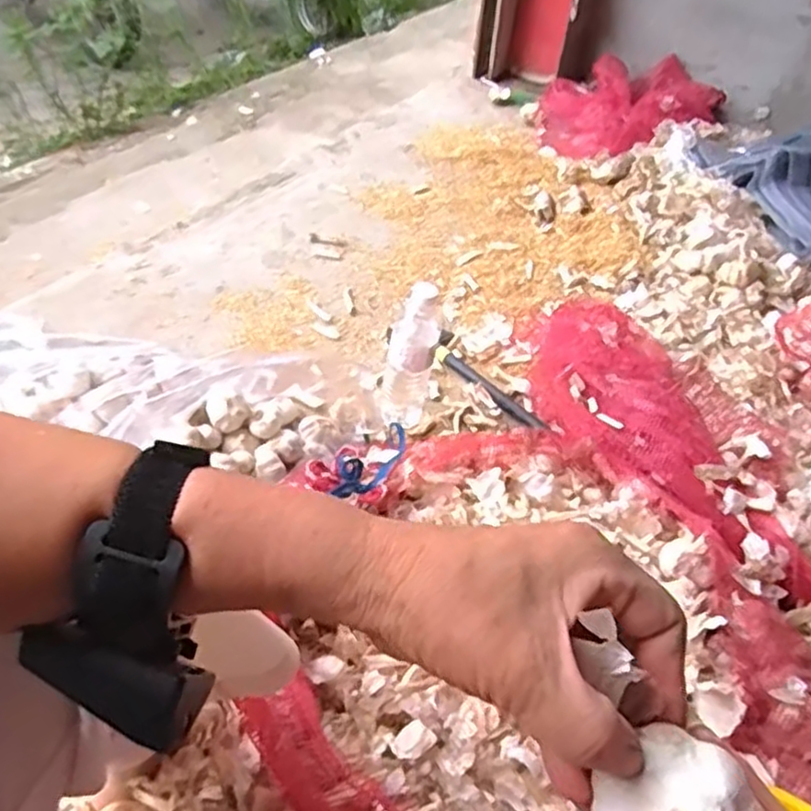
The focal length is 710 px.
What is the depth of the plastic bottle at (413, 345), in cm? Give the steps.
Opposite edges: (426, 281), (396, 422)
Real size ≈ 19.3 cm
Size in pixels = √((426 - 396)² + (422 - 281)²) = 144 px
Depth = focal length × real size / size in pixels = 710 × 19.3 / 144 = 95.2 cm
